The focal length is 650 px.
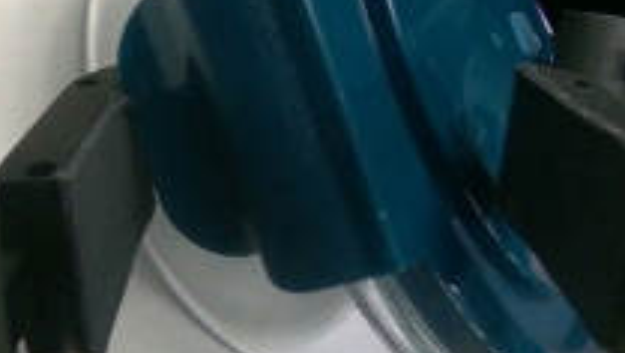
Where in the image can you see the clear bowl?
(249,327)

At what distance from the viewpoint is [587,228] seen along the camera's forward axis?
0.295 ft

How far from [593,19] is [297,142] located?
0.349ft

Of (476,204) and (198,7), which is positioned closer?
(198,7)

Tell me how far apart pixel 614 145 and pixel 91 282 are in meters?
0.07

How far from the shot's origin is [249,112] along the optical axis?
9.2 centimetres

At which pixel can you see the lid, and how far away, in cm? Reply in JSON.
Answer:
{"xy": [399, 22], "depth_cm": 11.9}

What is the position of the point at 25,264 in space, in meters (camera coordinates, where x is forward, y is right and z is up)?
(0.076, -0.034, -0.010)

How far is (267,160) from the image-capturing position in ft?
0.31

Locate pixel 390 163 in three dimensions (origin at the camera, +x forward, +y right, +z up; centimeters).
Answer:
(9.8, 1.2, 0.2)

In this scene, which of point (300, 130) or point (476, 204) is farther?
point (476, 204)

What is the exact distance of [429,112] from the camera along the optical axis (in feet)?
0.38

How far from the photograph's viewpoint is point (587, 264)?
0.09 meters

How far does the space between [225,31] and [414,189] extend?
0.125 ft

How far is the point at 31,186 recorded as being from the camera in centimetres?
7.4

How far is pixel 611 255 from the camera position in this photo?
8.5cm

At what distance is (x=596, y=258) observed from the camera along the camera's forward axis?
0.09m

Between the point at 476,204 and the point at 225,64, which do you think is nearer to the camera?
the point at 225,64

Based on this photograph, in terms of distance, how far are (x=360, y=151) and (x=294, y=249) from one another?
0.70 inches
